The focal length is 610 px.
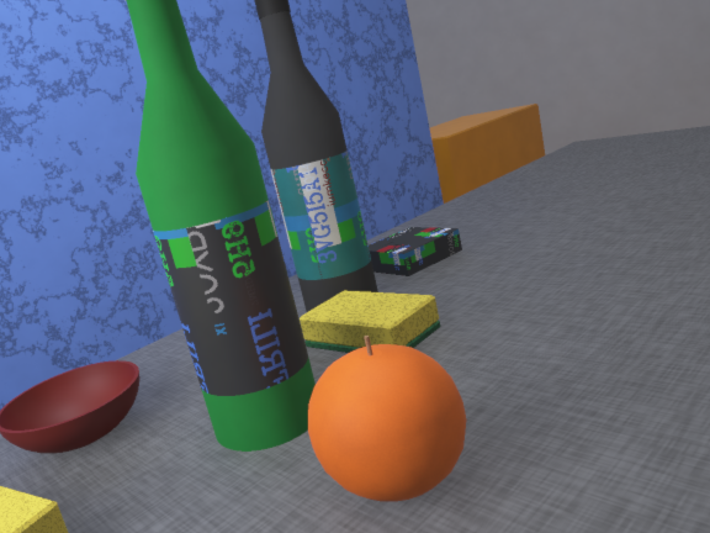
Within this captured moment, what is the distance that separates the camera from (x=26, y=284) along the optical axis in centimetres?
86.2

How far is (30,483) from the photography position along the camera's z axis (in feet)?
1.326

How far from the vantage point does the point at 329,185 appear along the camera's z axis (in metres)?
0.563

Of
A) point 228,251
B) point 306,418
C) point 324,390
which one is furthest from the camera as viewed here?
point 306,418

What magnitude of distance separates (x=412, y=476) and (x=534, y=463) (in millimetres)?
76

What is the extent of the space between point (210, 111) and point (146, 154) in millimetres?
45

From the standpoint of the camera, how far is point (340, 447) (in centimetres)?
29.0

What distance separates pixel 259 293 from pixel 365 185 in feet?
3.345

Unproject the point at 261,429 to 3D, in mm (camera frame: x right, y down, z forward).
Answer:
(-59, 103, 386)

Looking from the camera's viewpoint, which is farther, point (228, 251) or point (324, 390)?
point (228, 251)

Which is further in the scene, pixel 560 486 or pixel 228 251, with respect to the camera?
pixel 228 251

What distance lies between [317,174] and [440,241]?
197 mm

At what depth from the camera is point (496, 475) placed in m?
0.324

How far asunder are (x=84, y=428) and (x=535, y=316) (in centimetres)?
35.0

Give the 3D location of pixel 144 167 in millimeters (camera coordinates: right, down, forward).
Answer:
(-123, -58, 349)

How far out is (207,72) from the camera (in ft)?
3.502

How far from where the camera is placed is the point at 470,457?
1.124 ft

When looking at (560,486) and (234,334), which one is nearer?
(560,486)

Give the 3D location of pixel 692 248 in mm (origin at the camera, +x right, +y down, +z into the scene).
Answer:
(295, -16, 576)

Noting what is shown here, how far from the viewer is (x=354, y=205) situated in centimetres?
58.5

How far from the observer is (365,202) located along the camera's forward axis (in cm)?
136.9

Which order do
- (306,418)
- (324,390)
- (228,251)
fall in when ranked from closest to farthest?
(324,390) → (228,251) → (306,418)

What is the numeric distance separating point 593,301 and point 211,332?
30.9cm
